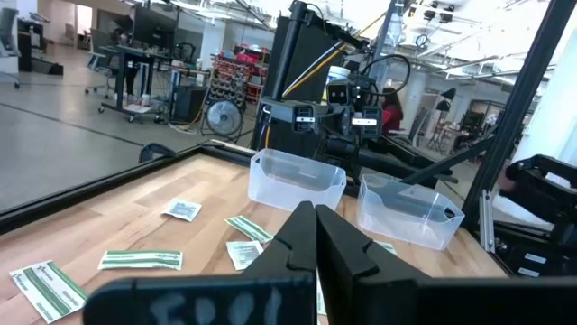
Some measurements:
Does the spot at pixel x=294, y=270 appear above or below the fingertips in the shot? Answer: below
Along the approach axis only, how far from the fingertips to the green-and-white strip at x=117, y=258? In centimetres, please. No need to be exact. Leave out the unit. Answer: 16
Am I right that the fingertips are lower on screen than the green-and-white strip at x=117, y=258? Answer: no
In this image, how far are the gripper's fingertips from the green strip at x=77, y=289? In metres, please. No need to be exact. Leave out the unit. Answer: 0.27
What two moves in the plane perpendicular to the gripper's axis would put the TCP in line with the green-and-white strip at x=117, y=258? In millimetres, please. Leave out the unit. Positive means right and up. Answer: [-193, -141]
